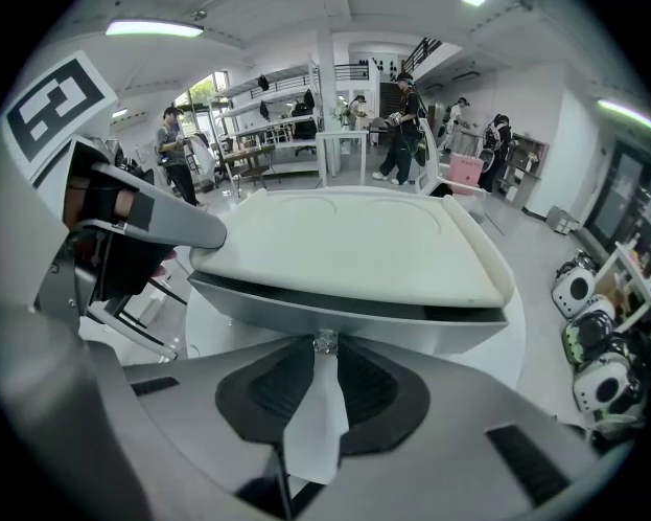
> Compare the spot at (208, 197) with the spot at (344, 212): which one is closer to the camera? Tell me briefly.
The spot at (344, 212), it seems.
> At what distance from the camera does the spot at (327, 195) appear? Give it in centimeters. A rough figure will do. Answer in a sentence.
The camera is 18 cm from the spot at (327, 195).
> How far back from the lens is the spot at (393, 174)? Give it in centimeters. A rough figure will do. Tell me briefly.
About 251 cm.
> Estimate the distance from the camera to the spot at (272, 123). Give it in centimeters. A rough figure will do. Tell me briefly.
Roughly 221 cm.
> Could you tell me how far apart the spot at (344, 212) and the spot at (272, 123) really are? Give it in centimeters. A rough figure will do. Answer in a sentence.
It comes to 332 cm.
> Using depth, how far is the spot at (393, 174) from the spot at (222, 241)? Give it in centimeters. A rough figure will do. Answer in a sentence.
It's about 314 cm.
